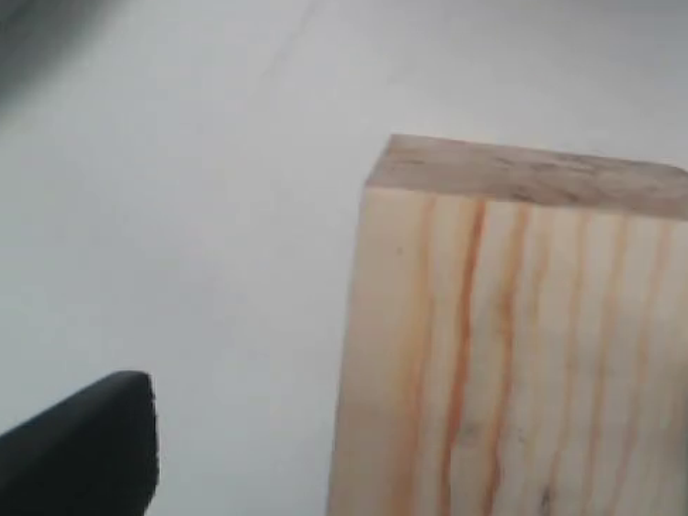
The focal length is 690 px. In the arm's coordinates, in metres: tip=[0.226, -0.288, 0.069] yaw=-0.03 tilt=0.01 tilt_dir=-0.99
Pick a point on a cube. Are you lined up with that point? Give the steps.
Cube: pixel (548, 303)
Spot straight below the gripper: (434, 426)
Offset right in the picture ≈ 0.019 m
Offset up in the picture ≈ 0.024 m
Picture right, in the arm's axes = (cos(yaw), sin(yaw)) = (cos(-0.03), sin(-0.03)) = (1.000, -0.030)
Picture up, in the arm's axes = (-sin(yaw), cos(yaw)) = (0.030, 1.000)
Move = offset right × picture right + offset up × picture up = 0.019 × (1.000, -0.030) + 0.024 × (0.030, 1.000) = (0.020, 0.023) m
Goal = tip + move = (0.226, -0.288) + (0.020, 0.023) = (0.246, -0.265) m
Length of the move = √(0.020² + 0.023²) = 0.030 m
Lined up (within 0.02 m)? 0.030 ≥ 0.02, so no
